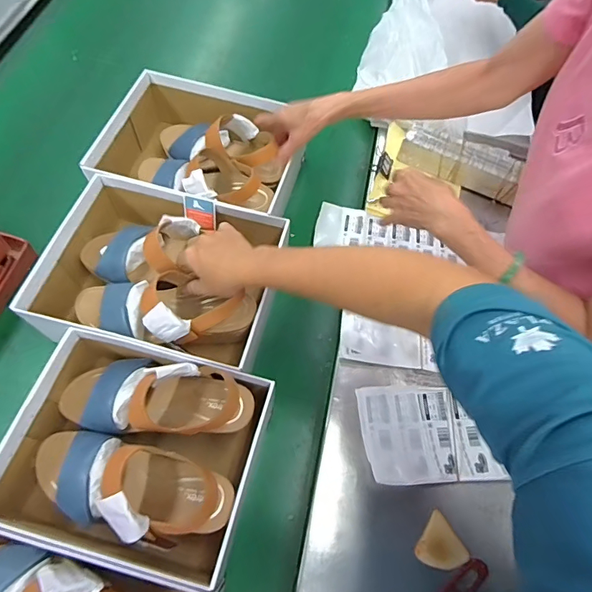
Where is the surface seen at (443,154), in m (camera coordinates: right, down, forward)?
(0.260, -0.250, 0.734)

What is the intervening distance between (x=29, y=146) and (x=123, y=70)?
261mm

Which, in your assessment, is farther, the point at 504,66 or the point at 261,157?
the point at 261,157

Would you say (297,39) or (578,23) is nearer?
(578,23)

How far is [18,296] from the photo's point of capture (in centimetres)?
52.3

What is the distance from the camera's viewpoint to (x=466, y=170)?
2.404ft

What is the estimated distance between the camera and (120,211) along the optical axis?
667 mm

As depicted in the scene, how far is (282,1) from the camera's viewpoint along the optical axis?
1.13 m

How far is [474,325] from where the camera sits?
0.963 ft

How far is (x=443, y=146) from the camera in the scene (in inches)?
29.19

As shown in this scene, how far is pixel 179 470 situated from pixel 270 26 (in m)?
1.07

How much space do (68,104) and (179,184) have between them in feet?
1.38

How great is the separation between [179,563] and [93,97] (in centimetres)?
87.6

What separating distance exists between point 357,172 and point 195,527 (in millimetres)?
644

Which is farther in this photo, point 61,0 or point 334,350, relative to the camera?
point 61,0

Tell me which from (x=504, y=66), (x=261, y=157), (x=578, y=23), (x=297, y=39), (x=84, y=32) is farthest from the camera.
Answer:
(x=297, y=39)

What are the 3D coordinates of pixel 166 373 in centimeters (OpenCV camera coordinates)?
(-14.8, 8.8, 47.8)

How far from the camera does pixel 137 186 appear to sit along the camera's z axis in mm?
636

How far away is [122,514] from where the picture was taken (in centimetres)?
40.6

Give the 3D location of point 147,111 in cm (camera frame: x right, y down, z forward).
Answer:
(-27.0, -33.5, 75.5)

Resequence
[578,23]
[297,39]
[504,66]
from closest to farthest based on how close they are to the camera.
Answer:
[578,23], [504,66], [297,39]

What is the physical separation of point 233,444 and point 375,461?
0.615 feet

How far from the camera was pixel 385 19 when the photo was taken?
0.94 m
